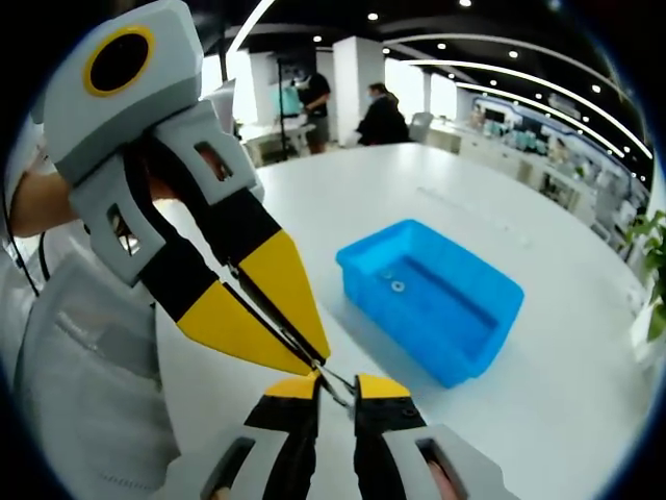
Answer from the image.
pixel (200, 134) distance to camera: 2.7 inches.
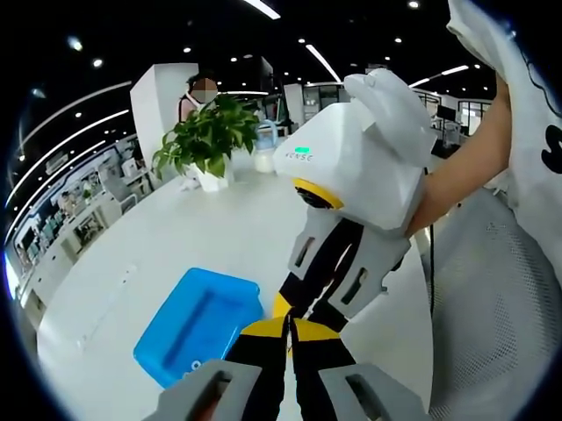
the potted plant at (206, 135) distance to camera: 17.7 inches.
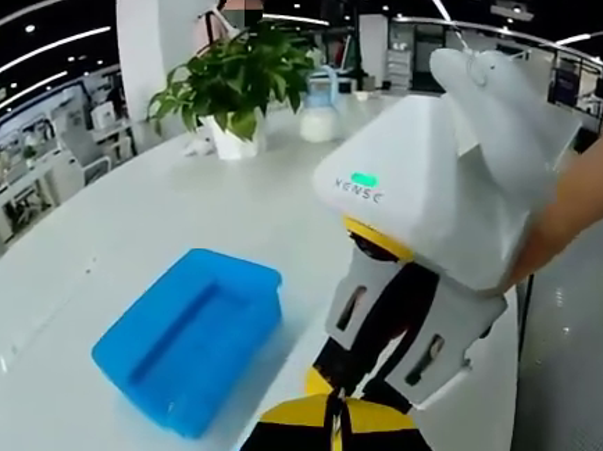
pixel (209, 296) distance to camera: 12.6 inches.
